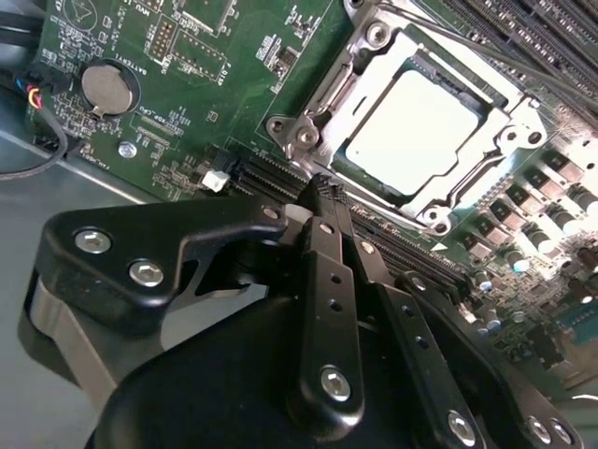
The distance from the camera to the cpu cover at column 508, row 112 comes out to 14.9 cm.
The distance between the lens and the spot at pixel column 531, row 91 is 14.6 cm.
The distance between the lens and the spot at pixel column 267, row 316 is 8.0 cm.
The z-distance from the camera to the spot at pixel column 469, row 231 is 18.4 cm.
Relative to the camera, the spot at pixel column 559, row 111 sits at a depth of 15.0 cm.
